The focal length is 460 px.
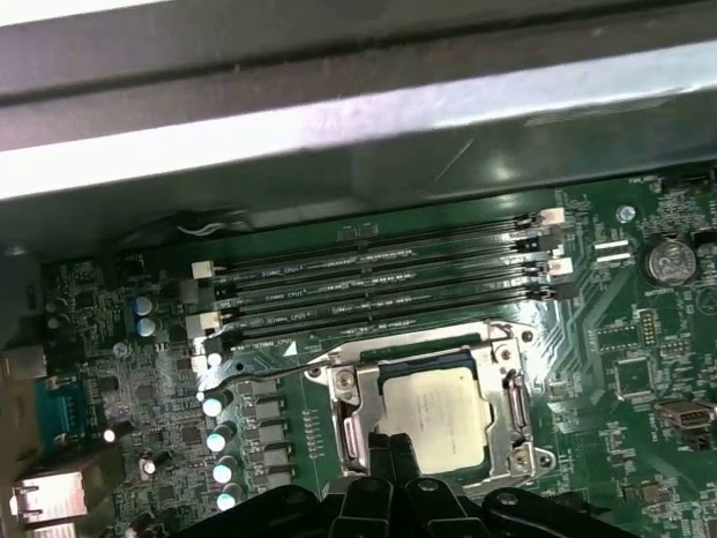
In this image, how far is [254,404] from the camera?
193mm

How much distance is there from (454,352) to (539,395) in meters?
0.04

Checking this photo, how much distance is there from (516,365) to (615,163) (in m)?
0.09

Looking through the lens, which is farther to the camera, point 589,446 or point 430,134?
point 589,446

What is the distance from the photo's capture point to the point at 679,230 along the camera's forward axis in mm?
202

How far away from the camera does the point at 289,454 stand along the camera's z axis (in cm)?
19.7

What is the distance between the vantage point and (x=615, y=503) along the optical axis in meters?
0.20

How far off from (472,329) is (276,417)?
9.3 cm

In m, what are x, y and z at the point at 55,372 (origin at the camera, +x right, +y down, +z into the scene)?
(-0.131, 0.045, 0.196)

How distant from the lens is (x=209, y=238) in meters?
0.20

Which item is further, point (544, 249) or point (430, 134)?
point (544, 249)

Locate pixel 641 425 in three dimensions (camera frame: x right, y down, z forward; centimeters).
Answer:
(12.6, 7.0, 20.0)

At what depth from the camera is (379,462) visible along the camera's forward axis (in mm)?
132

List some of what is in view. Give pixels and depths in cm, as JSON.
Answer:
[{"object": "cpu", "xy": [440, 412], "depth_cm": 19.1}, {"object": "thin metal lever", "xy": [269, 374], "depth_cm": 19.6}]

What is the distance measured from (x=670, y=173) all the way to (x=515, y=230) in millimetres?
75

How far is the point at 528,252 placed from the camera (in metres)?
0.20

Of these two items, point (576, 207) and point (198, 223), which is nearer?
point (198, 223)

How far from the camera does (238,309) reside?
0.20 m
